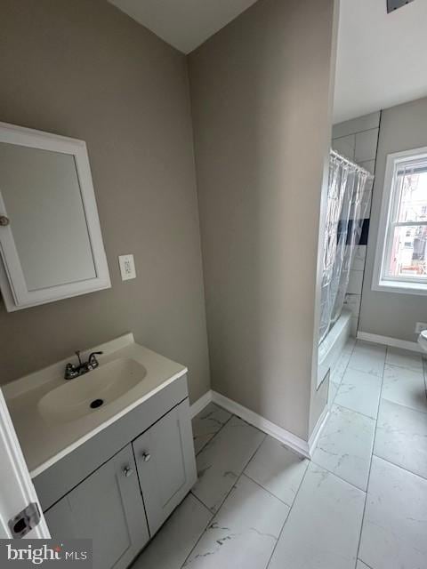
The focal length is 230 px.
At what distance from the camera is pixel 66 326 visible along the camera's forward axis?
1.10 metres

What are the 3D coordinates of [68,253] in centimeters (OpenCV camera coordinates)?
(-67, -14, 105)

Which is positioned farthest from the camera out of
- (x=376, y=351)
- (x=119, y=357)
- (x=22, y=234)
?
(x=376, y=351)

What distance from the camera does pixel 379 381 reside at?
2.10m

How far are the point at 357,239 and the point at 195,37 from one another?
2.31 m

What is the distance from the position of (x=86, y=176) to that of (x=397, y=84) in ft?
8.06

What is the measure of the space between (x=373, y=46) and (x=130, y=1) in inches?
57.0

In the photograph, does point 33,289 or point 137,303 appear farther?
point 137,303

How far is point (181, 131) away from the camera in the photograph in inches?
58.9

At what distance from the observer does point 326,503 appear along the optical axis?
1229mm

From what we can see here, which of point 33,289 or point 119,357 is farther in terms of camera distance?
point 119,357

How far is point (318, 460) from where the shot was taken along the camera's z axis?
146 centimetres

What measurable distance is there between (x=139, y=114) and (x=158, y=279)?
93 centimetres

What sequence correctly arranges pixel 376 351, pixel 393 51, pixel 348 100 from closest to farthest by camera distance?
pixel 393 51, pixel 348 100, pixel 376 351

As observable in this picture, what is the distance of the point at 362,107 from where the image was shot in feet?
7.14

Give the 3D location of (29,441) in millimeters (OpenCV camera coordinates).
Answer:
(-608, 520, 759)

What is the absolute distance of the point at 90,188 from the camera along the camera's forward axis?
3.54 ft

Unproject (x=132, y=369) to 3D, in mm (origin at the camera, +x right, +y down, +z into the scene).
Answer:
(-414, 437, 1179)

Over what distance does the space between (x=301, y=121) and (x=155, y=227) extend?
0.94m

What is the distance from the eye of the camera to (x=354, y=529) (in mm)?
1119

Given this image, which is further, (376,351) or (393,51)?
(376,351)

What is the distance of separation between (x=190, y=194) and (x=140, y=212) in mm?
437

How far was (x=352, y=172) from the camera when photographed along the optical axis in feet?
6.86
